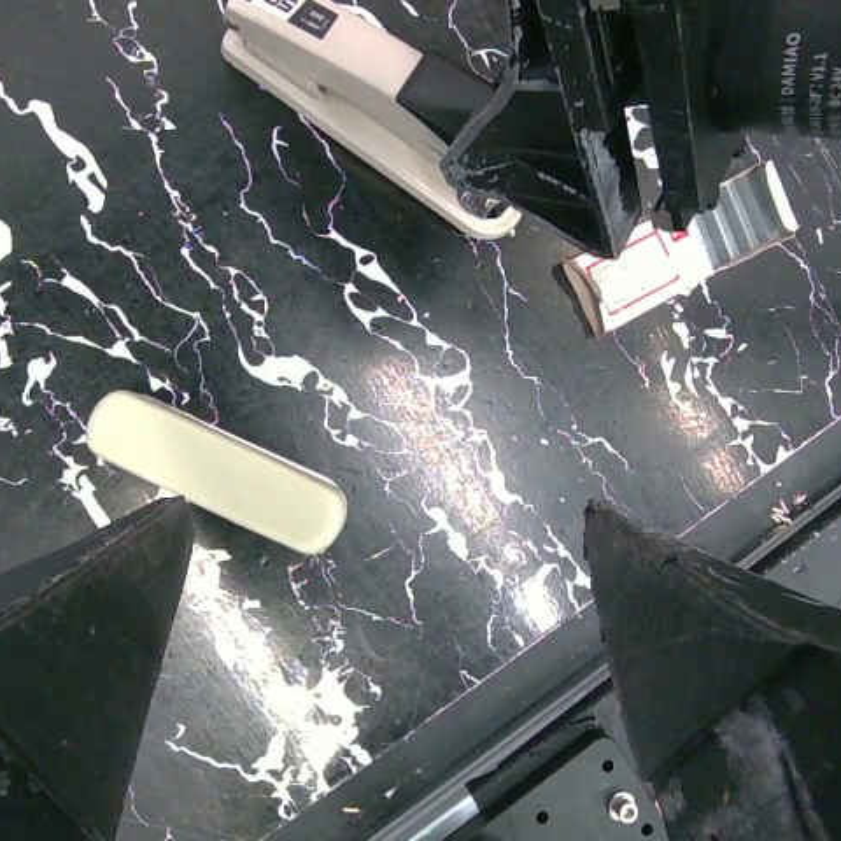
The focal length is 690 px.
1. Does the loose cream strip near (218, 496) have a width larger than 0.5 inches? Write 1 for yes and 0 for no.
1
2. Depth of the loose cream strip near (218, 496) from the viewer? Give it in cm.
25.6
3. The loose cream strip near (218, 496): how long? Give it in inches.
4.1
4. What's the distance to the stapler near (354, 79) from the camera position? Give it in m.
0.263
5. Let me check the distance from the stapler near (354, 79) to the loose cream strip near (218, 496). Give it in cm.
16.8
